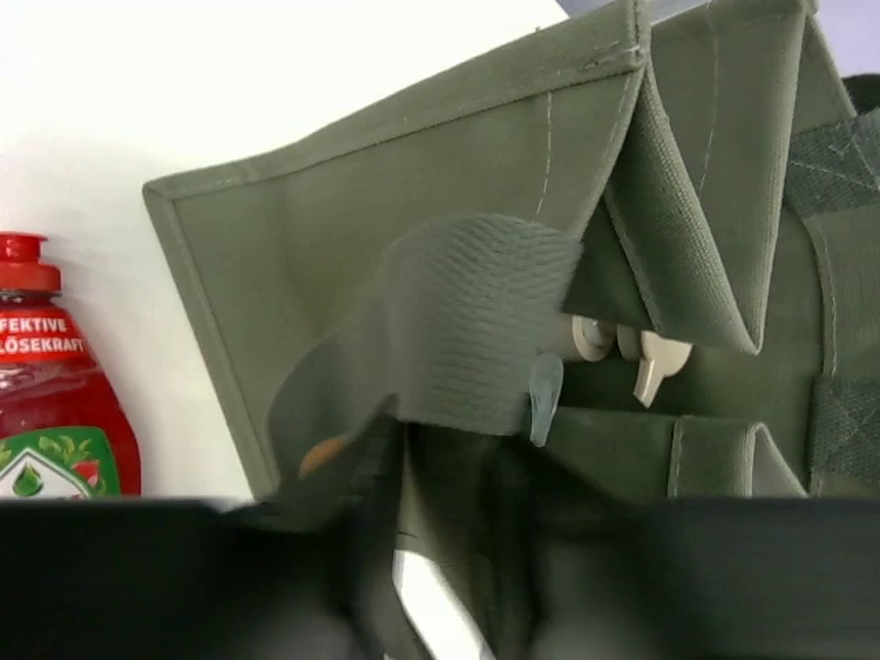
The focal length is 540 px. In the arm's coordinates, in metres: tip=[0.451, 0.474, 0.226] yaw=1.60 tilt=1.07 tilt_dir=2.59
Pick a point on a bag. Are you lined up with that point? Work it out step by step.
Bag: pixel (615, 134)
Going straight down, the gripper lands at: (180, 360)
Error right in the image ≈ 0.002 m
Error up in the image ≈ 0.063 m
Image right, in the arm's axes = (cos(yaw), sin(yaw)) = (cos(1.60), sin(1.60)) = (-0.029, 1.000)
Image up, in the arm's axes = (-sin(yaw), cos(yaw)) = (-1.000, -0.029)
Move = error right × image right + error up × image up = 0.002 × (-0.029, 1.000) + 0.063 × (-1.000, -0.029) = (-0.063, 0.000) m
Target = tip + move = (0.451, 0.474) + (-0.063, 0.000) = (0.388, 0.474) m
Length of the move = √((-0.063)² + 0.000²) = 0.063 m
Lined up (within 0.02 m)? 0.063 ≥ 0.02, so no
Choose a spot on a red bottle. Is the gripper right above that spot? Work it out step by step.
Red bottle: pixel (69, 446)
Going straight down, the gripper lands at: (180, 360)
Error right in the image ≈ -0.060 m
Error up in the image ≈ -0.030 m
Image right, in the arm's axes = (cos(yaw), sin(yaw)) = (cos(1.60), sin(1.60)) = (-0.029, 1.000)
Image up, in the arm's axes = (-sin(yaw), cos(yaw)) = (-1.000, -0.029)
Move = error right × image right + error up × image up = -0.060 × (-0.029, 1.000) + (-0.030) × (-1.000, -0.029) = (0.032, -0.059) m
Target = tip + move = (0.451, 0.474) + (0.032, -0.059) = (0.483, 0.415) m
Length of the move = √(0.032² + (-0.059)²) = 0.067 m
Lined up (within 0.02 m)? 0.067 ≥ 0.02, so no
